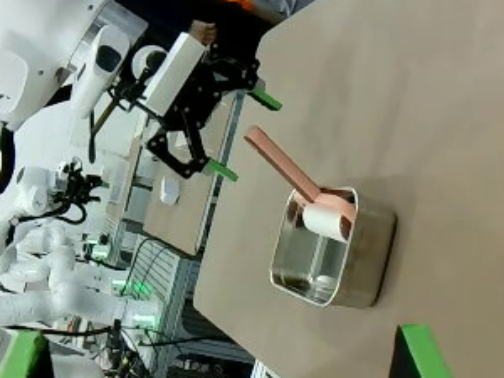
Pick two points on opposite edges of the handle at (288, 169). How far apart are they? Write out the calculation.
Actual span ≈ 10.5 cm
Edges: (248, 129), (316, 197)
Span in pixels = √((316 - 248)² + (197 - 129)²) = 96 px
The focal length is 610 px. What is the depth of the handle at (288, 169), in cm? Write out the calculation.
Distance = focal length · actual span / span in pixels = 610 · 10.5 / 96 = 66.7 cm
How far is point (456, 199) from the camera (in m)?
0.537
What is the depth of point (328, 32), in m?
0.933
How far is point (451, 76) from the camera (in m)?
0.589
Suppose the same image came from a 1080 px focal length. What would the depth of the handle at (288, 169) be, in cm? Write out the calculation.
Distance = focal length · actual span / span in pixels = 1080 · 10.5 / 96 = 118.1 cm
